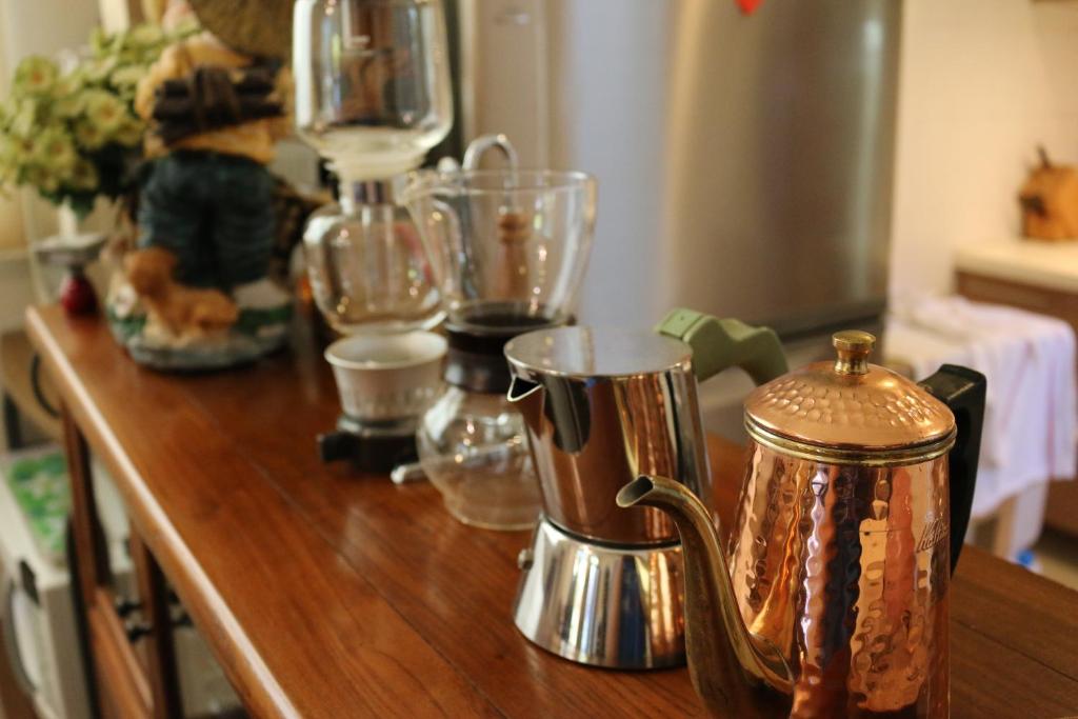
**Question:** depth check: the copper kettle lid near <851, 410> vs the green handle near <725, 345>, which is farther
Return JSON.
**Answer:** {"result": "green handle"}

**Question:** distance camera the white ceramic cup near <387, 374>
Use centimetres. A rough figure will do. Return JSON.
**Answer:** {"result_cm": 116}

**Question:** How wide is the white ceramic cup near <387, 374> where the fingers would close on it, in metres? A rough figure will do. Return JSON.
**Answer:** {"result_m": 0.08}

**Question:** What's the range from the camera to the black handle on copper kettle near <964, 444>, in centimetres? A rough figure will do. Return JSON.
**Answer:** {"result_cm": 77}

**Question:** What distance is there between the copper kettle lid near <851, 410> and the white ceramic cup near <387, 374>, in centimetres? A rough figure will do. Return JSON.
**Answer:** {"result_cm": 52}

